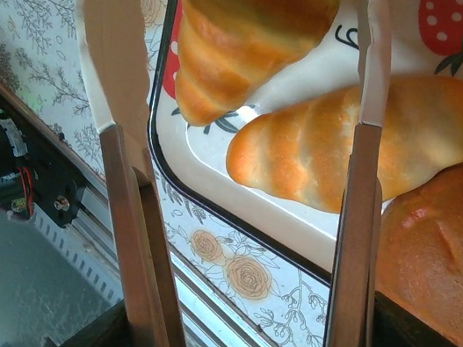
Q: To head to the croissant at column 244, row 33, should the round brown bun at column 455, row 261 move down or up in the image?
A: up
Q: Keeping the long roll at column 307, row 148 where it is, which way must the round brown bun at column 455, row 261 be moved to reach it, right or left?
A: left
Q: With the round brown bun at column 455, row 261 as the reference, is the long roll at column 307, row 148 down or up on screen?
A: up
